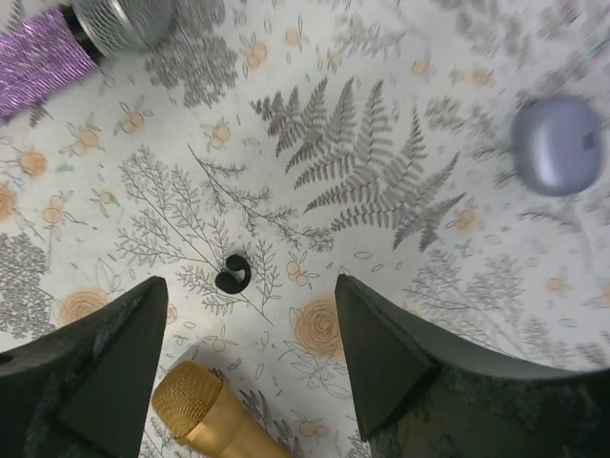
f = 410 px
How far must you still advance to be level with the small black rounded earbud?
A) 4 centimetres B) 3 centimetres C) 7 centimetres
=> C
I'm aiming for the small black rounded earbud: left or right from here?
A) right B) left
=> B
